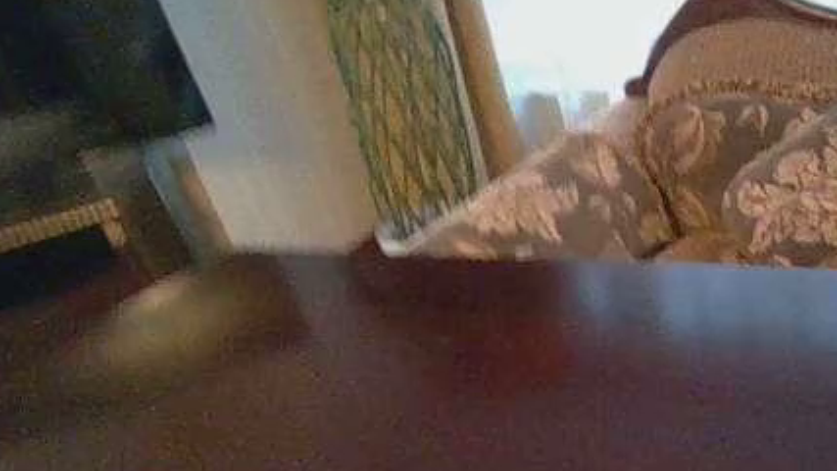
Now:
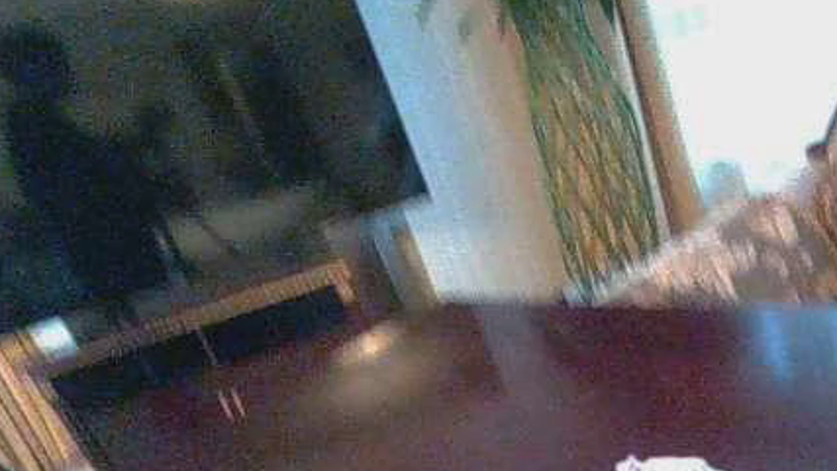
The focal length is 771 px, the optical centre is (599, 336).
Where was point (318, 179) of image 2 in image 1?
[74, 99]
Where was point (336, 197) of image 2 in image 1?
[97, 120]
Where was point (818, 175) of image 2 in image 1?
[638, 114]
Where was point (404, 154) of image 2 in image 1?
[179, 73]
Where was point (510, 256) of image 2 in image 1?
[313, 194]
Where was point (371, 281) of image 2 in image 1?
[147, 222]
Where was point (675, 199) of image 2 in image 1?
[490, 131]
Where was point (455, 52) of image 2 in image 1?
out of view
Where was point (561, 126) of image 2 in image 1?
[365, 51]
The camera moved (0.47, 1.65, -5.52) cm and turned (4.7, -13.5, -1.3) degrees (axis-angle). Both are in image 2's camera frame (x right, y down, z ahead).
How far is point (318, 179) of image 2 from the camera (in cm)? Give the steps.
Match in image 1: (74, 99)
Lens distortion: small
Without the rotation = (74, 99) rotated by (-4.7, 13.5, 1.3) degrees = (318, 181)
Shift in y = 181 - 179 = 2 px, too small to triangulate
Depth ≈ 226.8 cm
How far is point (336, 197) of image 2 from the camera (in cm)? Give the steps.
Match in image 1: (97, 120)
Lens distortion: small
Without the rotation = (97, 120) rotated by (-4.7, 13.5, 1.3) degrees = (335, 199)
Shift in y = 199 - 197 = 2 px, too small to triangulate
Depth ≈ 230.3 cm
